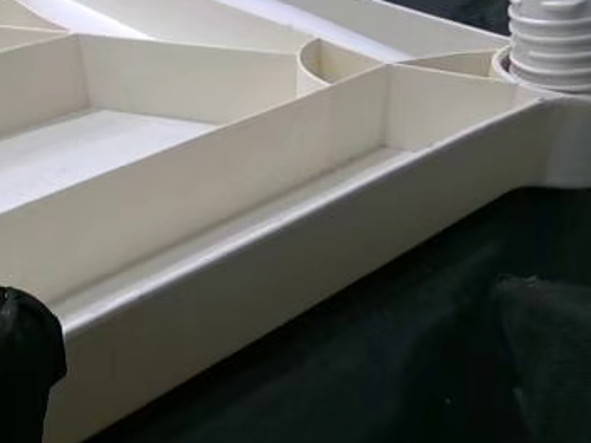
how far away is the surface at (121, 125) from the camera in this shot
28.3 cm
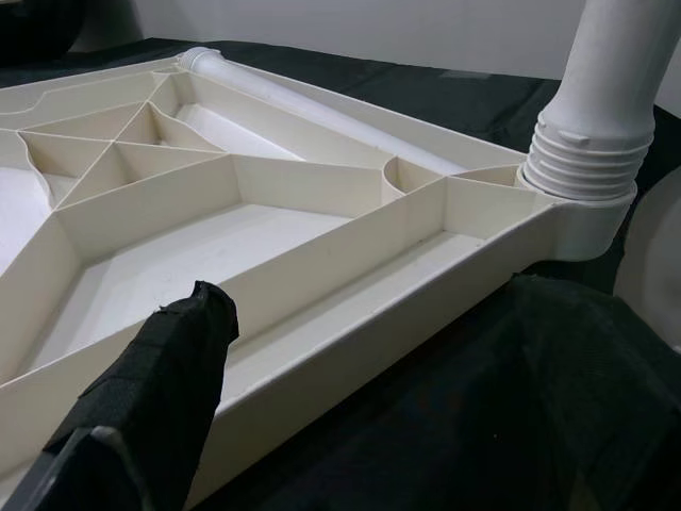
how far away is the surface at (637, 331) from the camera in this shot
6.9 cm
